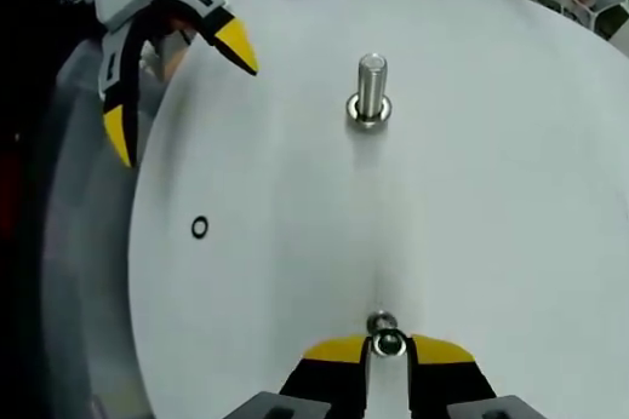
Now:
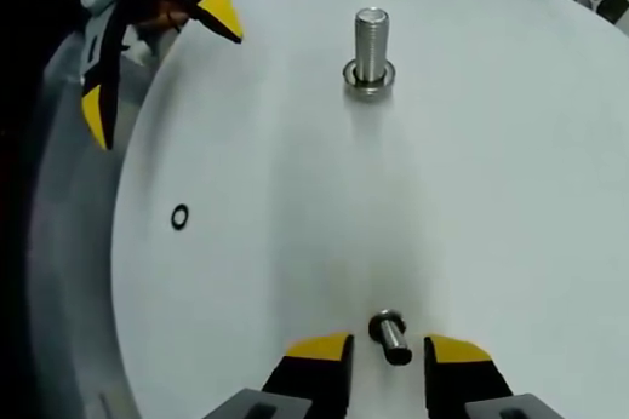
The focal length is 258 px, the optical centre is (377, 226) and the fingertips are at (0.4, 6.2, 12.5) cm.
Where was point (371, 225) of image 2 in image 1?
[368, 242]
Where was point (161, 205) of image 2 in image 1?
[180, 215]
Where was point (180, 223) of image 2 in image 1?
[200, 233]
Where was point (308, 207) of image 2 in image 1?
[314, 224]
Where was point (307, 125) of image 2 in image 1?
[313, 151]
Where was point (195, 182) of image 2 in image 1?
[211, 195]
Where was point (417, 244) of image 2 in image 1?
[407, 258]
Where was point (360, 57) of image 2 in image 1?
[362, 95]
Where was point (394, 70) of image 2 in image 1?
[390, 104]
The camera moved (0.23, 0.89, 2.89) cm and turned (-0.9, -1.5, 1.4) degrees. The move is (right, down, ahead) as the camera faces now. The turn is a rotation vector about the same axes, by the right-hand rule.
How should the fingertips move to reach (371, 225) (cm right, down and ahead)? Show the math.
Same point in image 1: (368, 242)
Lens distortion: small
With the camera's turn undone = (368, 242) rotated by (0.9, 1.5, -1.4) degrees = (375, 238)
Disparity in y = 238 - 225 = 13 px
Pixels from centre = 238 - 226 = 12 px
Depth = (focal length × move down - pixels from centre × move ahead) / disparity = (258 × 0.89 - 12 × 2.89) / 13 = (229.62 - 34.68) / 13 = 194.94 / 13 = 15.0 cm
Right of the camera = (x - centre x) × depth / focal length = (371 - 377) × 15.0 / 258 = -0.3 cm
Down from the camera = (y - centre y) × depth / focal length = (225 - 226) × 15.0 / 258 = -0.1 cm
From the fingertips = (right, down, depth) - fingertips = (-0.3, -0.1, 15.0) - (0.4, 6.2, 12.5) = (-0.7, -6.3, 2.5) cm
Between the fingers? no
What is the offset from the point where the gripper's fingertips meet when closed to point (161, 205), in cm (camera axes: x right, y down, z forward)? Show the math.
Same point in image 1: (180, 215)
Lens distortion: too large to triangulate
Depth ≈ 14.6 cm
Right of the camera ≈ -16.6 cm
Down from the camera ≈ -1.6 cm
From the fingertips = (right, down, depth) - fingertips = (-16.6, -1.6, 14.6) - (0.4, 6.2, 12.5) = (-17.0, -7.8, 2.1) cm
Between the fingers? no
